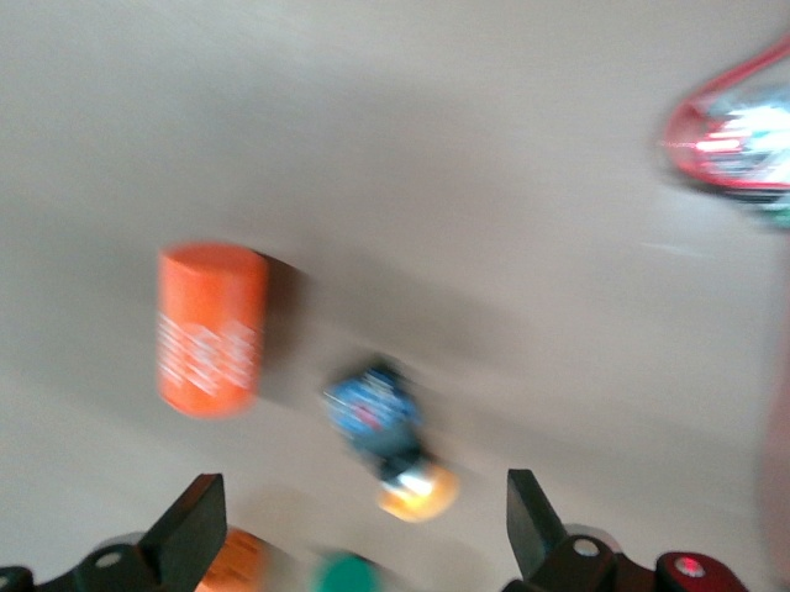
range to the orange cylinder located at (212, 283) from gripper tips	11.6 centimeters
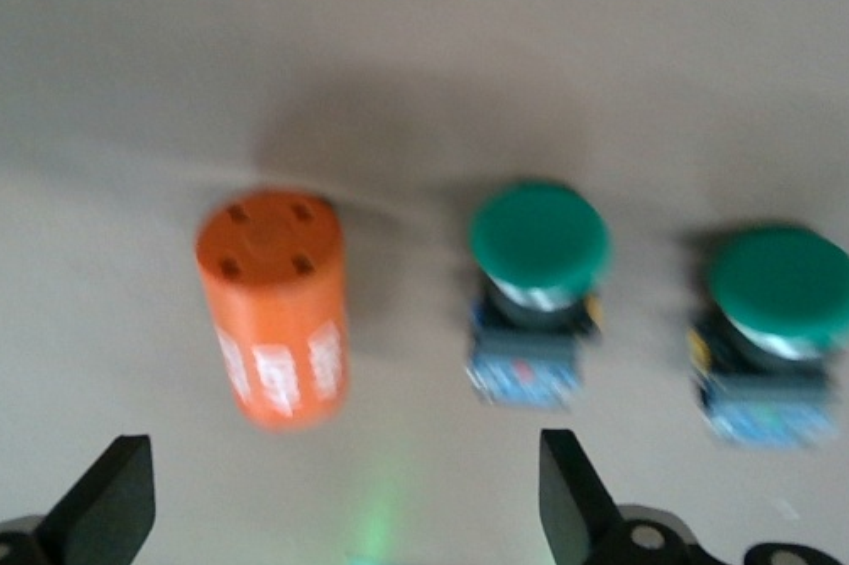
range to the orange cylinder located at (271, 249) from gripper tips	6.3 centimeters
